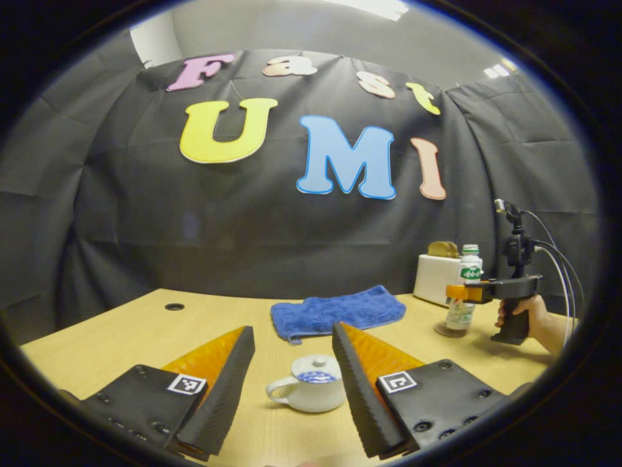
(1) Tell me by how much the toaster located at (436, 279) is farther from the camera than the table located at (133, 336). Give it in m. Round it.
Solution: 0.31 metres farther.
(2) Can you tell how far the blue towel located at (337, 312) is from the camera? Give it in m. Round it.
Solution: Estimated at 0.47 metres.
(3) camera to the point at (186, 283) distance pls
Give it in m. Round it.
Solution: I'd estimate 0.58 metres.
(4) In this picture, how far from the camera is the teapot located at (308, 391)? Give it in m. Round it.
Solution: Estimated at 0.16 metres.
(5) Who's closer to the camera, the point at (128, 226) or the point at (330, 86)?
Solution: Going with the point at (128, 226).
(6) Please report the distance between the lens and the point at (236, 113). Give it in m. Round it.
Solution: 0.58 metres.
